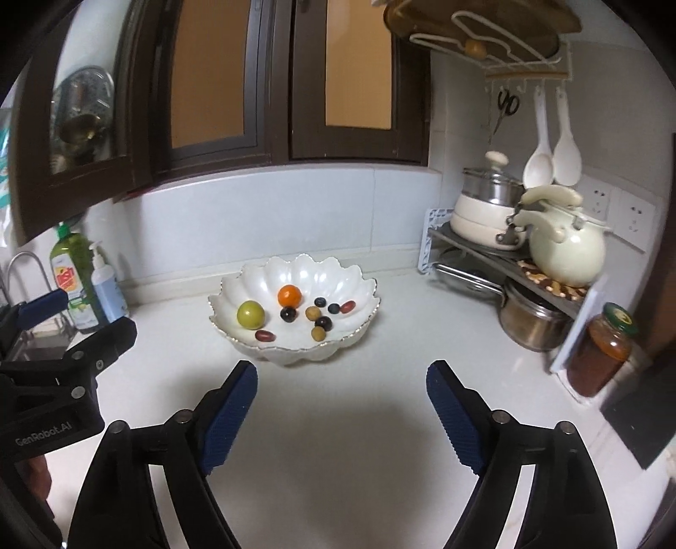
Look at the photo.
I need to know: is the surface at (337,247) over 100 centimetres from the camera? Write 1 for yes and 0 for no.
0
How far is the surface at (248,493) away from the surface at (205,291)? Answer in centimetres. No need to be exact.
roughly 45 centimetres
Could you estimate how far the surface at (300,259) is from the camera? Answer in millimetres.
541 millimetres from the camera.
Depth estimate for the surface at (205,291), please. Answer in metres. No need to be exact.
0.53 metres from the camera.
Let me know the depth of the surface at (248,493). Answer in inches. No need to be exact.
About 8 inches.
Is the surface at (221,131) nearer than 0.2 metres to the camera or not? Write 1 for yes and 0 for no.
0
